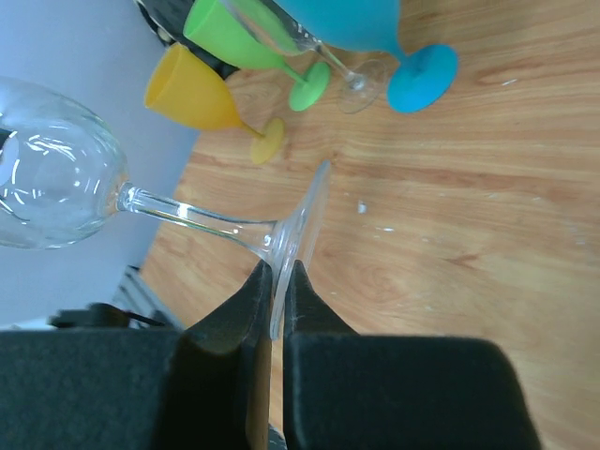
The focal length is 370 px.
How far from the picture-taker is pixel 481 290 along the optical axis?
0.251 metres

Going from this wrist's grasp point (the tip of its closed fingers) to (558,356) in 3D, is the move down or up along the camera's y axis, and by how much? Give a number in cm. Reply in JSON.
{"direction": "down", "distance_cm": 5.8}

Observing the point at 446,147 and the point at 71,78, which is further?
the point at 71,78

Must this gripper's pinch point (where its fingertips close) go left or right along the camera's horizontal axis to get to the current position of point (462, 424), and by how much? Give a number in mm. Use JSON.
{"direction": "right", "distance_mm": 20}

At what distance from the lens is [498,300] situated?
24.1 centimetres

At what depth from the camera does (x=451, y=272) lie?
0.271 metres

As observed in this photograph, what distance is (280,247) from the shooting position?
0.432 ft

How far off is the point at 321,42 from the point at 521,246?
0.867 feet

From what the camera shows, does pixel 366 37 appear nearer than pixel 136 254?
Yes

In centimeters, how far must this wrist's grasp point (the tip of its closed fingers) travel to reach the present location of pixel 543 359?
17.6

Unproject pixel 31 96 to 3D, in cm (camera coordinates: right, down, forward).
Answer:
(-10.1, -4.8, 13.7)

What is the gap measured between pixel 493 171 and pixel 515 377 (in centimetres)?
27.8

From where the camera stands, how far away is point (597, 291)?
206mm

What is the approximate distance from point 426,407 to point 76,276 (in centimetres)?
81.0

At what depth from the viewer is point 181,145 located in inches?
30.61

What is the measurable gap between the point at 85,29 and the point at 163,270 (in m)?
0.445

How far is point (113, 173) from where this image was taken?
5.64 inches

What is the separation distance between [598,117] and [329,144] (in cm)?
24.8

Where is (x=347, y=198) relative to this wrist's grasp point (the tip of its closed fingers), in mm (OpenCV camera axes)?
(58, -44, 226)

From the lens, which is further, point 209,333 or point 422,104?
point 422,104

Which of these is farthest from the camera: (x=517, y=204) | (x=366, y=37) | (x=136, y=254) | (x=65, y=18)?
(x=136, y=254)

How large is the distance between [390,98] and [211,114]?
0.212m

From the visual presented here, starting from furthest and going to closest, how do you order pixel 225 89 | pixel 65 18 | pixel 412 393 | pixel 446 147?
pixel 65 18 → pixel 225 89 → pixel 446 147 → pixel 412 393

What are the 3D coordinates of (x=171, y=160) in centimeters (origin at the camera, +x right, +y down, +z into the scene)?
(-26.7, -13.1, 77.1)

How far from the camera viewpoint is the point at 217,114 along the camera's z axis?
0.450m

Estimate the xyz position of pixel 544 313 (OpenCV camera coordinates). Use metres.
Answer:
(0.151, 0.056, 0.220)

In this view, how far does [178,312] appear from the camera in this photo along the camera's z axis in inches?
21.60
